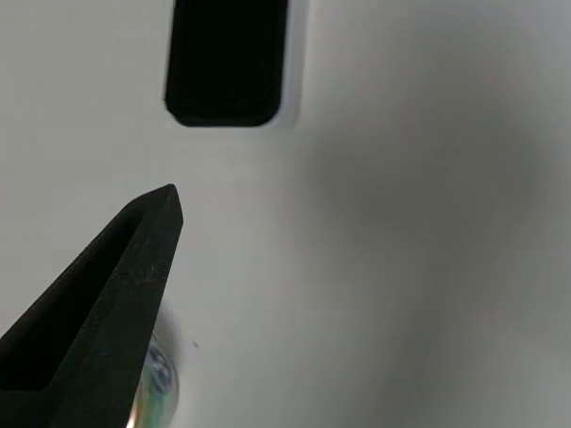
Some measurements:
Estimate depth: the spot at pixel (x=462, y=319). (in mm) Return JSON.
Answer: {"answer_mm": 266}
Estimate depth: the spot at pixel (x=303, y=212). (in mm) Return JSON.
Answer: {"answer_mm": 296}
Estimate depth: the spot at pixel (x=357, y=147). (in mm) Return JSON.
Answer: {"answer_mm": 296}
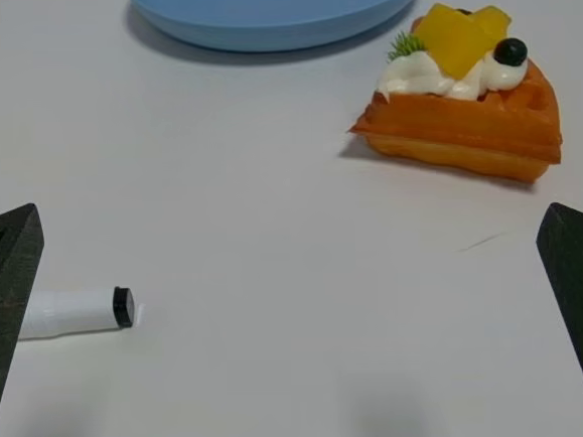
Estimate depth: the spot at pixel (x=82, y=158). (in mm) Return JSON.
Answer: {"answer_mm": 327}
Estimate depth: the spot at pixel (x=372, y=241). (in mm) Return JSON.
Answer: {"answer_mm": 272}
Estimate depth: the spot at pixel (x=434, y=249). (in mm) Return JSON.
Answer: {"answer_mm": 266}
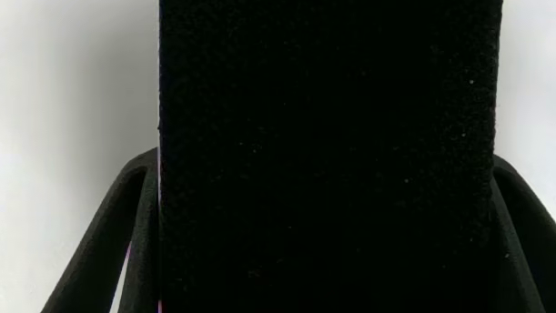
Estimate depth: the spot at pixel (x=540, y=306). (in mm) Return JSON.
Answer: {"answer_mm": 86}
Estimate depth: the spot at pixel (x=258, y=14). (in mm) Return JSON.
Answer: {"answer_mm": 93}
Estimate depth: the spot at pixel (x=168, y=96). (in mm) Return JSON.
Answer: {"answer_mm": 95}
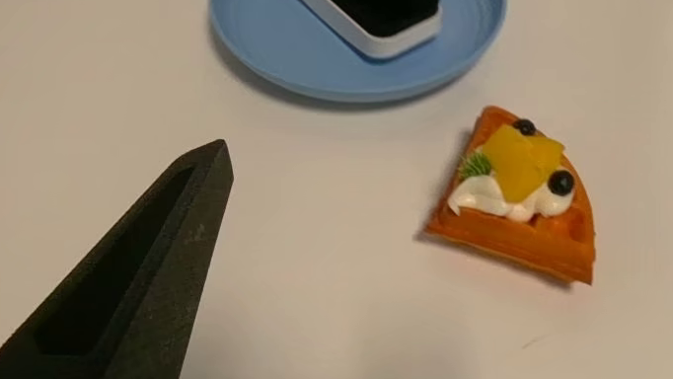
Estimate depth: the spot at pixel (x=172, y=64). (in mm) Return JSON.
Answer: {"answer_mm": 438}
Estimate depth: the spot at pixel (x=554, y=7). (in mm) Return JSON.
Answer: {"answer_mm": 462}
Estimate depth: the spot at pixel (x=32, y=372). (in mm) Return JSON.
Answer: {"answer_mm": 75}
